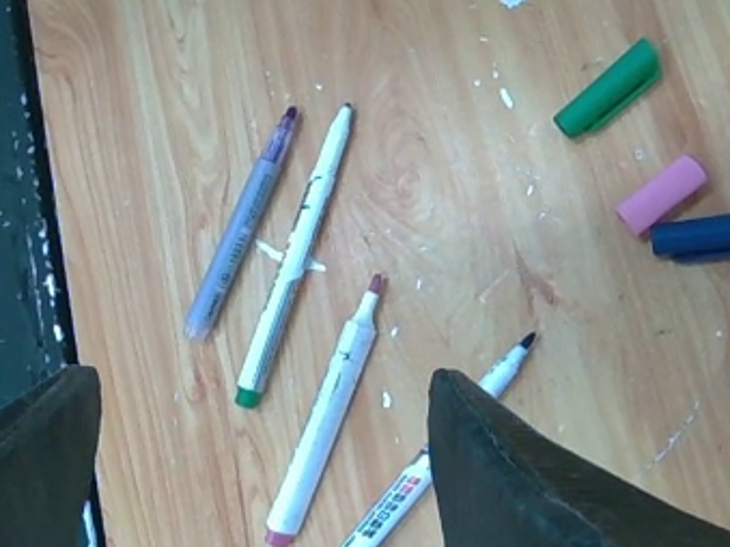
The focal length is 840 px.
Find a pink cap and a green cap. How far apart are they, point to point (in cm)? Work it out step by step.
Pink cap: at (683, 177), depth ≈ 28.6 cm
Green cap: at (636, 72), depth ≈ 29.8 cm
Gap across the image ≈ 4.1 cm
Depth gap = 29.8 - 28.6 = 1.2 cm
Distance = √(gap across the image² + depth gap²) = √(4.1² + 1.2²) = 4.3 cm
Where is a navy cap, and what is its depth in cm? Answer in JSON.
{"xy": [722, 237], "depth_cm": 27.9}
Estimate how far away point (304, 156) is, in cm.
35.3
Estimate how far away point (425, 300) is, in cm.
32.5
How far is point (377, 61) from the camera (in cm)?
34.7
